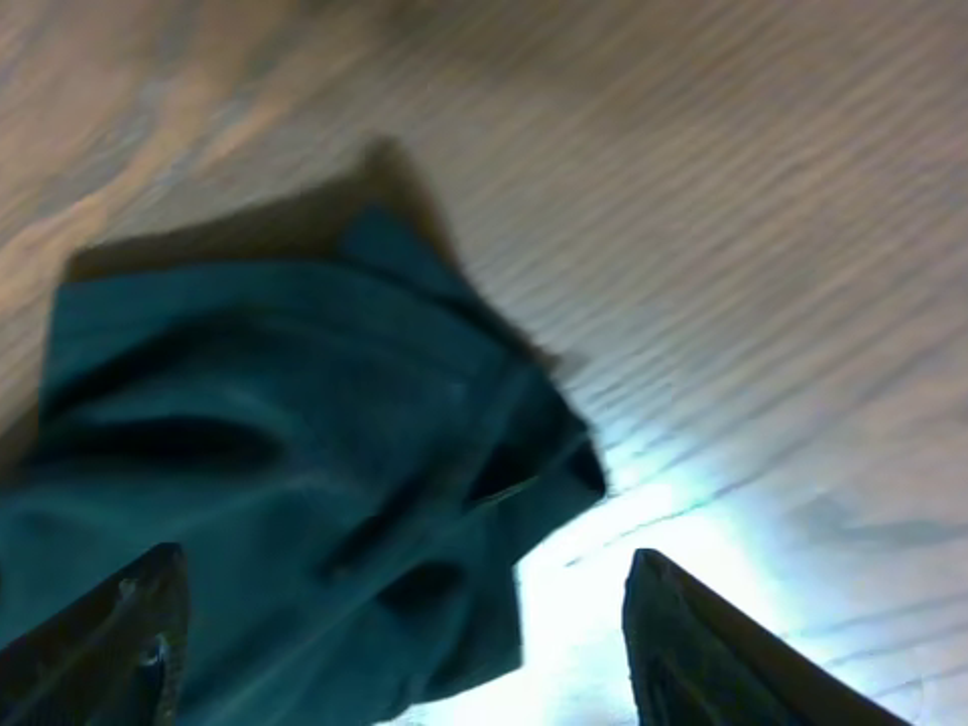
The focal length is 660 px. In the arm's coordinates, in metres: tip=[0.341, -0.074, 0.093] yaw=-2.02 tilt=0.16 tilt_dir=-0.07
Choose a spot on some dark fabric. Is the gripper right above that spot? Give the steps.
Dark fabric: pixel (307, 422)
Going straight down, the gripper lands at: (430, 380)
Offset right in the image ≈ -0.037 m
Offset up in the image ≈ -0.012 m
Image right, in the arm's axes = (cos(yaw), sin(yaw)) = (cos(-2.02), sin(-2.02)) = (-0.434, -0.901)
Image up, in the arm's axes = (-sin(yaw), cos(yaw)) = (0.901, -0.434)
Move = offset right × image right + offset up × image up = -0.037 × (-0.434, -0.901) + (-0.012) × (0.901, -0.434) = (0.005, 0.039) m
Target = tip + move = (0.341, -0.074) + (0.005, 0.039) = (0.346, -0.035) m
Length of the move = √(0.005² + 0.039²) = 0.039 m
Lined up (within 0.02 m)? 0.039 ≥ 0.02, so no
